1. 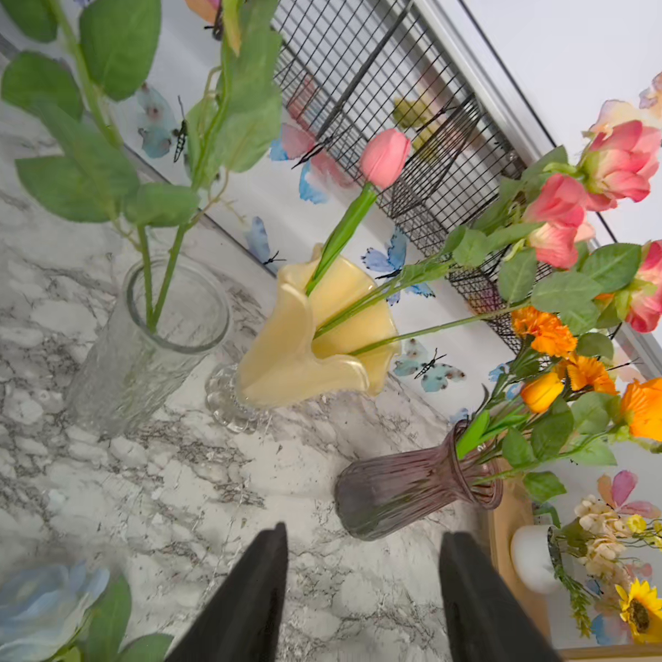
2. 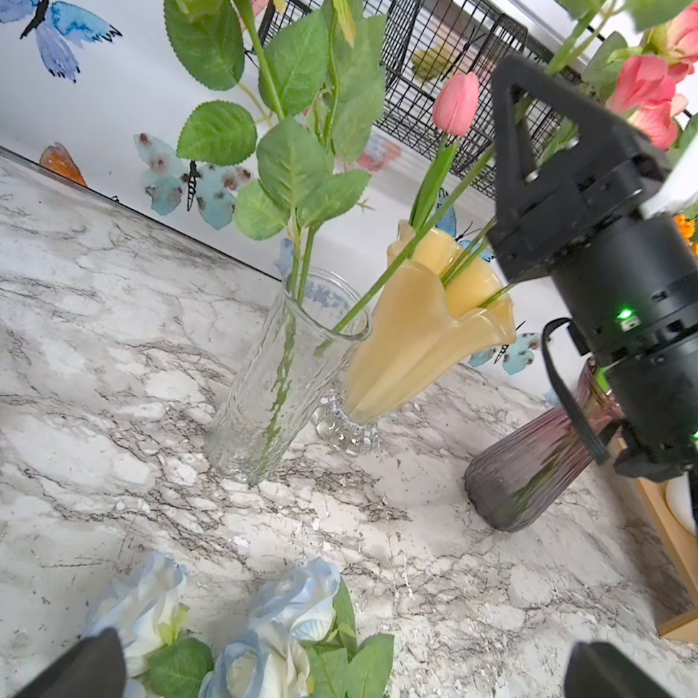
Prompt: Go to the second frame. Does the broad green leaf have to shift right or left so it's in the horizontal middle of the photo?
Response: Right.

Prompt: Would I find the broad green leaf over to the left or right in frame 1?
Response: Left.

